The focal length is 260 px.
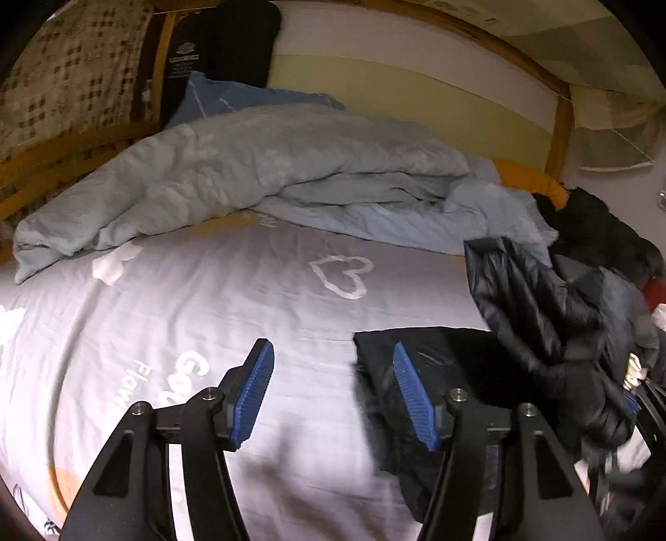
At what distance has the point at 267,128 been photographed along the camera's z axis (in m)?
0.588

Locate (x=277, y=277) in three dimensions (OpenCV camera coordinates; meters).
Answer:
(-0.084, -0.001, 0.388)

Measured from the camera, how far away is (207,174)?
1.710 ft

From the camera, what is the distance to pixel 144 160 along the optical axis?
45.2cm

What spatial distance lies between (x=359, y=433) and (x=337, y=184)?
55.9cm

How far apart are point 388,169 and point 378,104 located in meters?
0.468

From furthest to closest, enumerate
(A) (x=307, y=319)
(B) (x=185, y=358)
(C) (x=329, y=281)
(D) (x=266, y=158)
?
(D) (x=266, y=158) → (C) (x=329, y=281) → (A) (x=307, y=319) → (B) (x=185, y=358)

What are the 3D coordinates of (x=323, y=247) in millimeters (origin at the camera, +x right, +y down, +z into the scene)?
(-16, -59, 498)

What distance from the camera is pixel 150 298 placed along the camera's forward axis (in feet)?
0.943

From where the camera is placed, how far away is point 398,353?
111 millimetres

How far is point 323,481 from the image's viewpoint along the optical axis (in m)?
0.157

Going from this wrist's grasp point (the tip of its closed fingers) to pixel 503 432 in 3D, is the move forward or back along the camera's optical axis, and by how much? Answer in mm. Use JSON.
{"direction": "back", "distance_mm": 75}

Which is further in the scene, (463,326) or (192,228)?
(192,228)

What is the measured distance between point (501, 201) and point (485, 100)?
661mm

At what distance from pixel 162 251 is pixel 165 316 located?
0.180 metres

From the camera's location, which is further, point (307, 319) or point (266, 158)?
point (266, 158)

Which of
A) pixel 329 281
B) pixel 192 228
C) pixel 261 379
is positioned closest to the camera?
pixel 261 379

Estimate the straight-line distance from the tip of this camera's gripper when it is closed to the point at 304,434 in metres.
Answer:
0.120

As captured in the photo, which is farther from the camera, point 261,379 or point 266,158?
point 266,158

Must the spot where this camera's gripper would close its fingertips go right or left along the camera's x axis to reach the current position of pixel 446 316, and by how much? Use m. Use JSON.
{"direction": "right", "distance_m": 0.179}

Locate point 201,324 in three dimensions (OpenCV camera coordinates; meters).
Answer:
(-0.156, 0.056, 0.274)

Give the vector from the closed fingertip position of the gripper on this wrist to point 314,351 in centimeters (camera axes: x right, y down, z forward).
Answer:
(-1.9, 4.7, 14.8)

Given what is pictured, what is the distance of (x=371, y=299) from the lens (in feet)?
1.258

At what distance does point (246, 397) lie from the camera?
0.251 feet

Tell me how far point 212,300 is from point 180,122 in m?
0.859

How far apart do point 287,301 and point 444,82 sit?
3.702 feet

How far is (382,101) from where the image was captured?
0.858m
